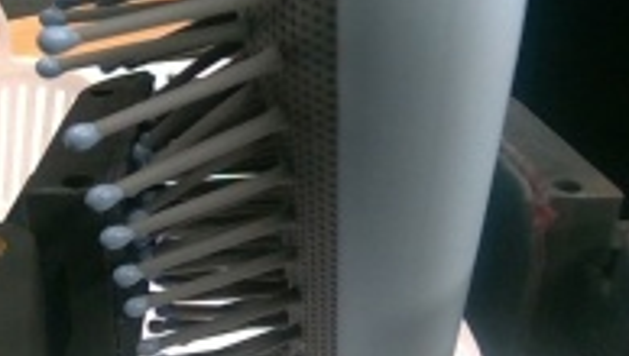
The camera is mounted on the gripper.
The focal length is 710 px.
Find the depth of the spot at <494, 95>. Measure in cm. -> 7.0
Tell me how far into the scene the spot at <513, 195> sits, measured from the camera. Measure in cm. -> 8.9
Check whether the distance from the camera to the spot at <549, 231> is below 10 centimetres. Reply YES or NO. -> YES
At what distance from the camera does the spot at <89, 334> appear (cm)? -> 8.5
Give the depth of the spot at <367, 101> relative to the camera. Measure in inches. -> 2.7
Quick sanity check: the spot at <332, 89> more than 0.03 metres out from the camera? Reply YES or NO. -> YES
